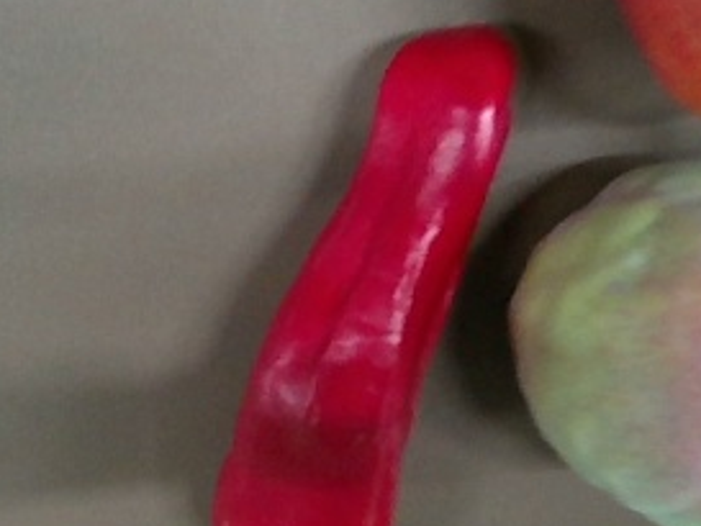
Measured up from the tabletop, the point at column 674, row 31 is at 4.6 centimetres.
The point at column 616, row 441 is 5.3 centimetres above the tabletop.
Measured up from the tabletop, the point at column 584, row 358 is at 4.5 centimetres.
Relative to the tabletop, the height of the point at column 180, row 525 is 0.0 centimetres.
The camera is 21.0 centimetres above the tabletop.
